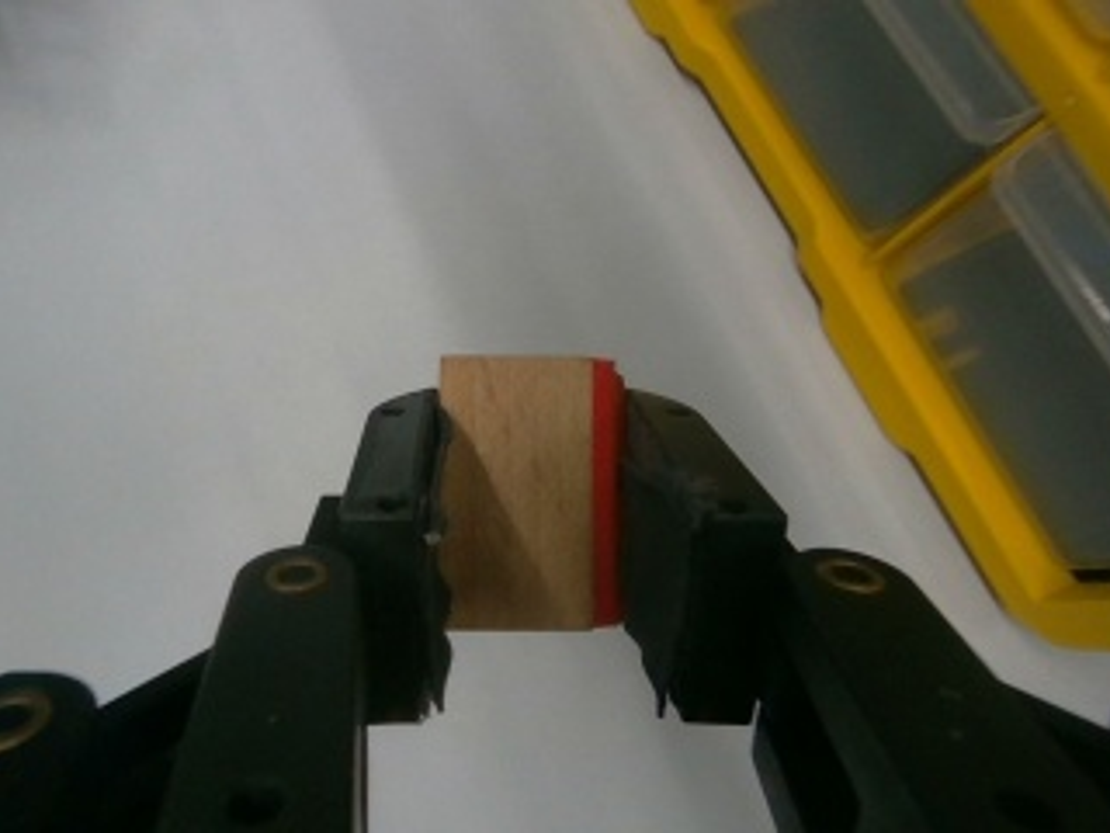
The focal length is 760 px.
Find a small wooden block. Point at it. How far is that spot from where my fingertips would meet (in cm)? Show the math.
Where the fingertips would meet: at (512, 460), depth ≈ 11.2 cm
Small wooden block: at (518, 550), depth ≈ 9.5 cm
Ahead = object depth - fingertip depth = 9.5 - 11.2 = -1.7 cm
Right of the fingertips ≈ -0.1 cm
Down from the fingertips ≈ 1.0 cm
Distance = √(ahead² + right² + down²) = √((-1.7)² + (-0.1)² + 1.0²) = 2.0 cm
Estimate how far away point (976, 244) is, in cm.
21.9
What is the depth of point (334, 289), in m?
0.280
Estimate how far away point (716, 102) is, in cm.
29.4
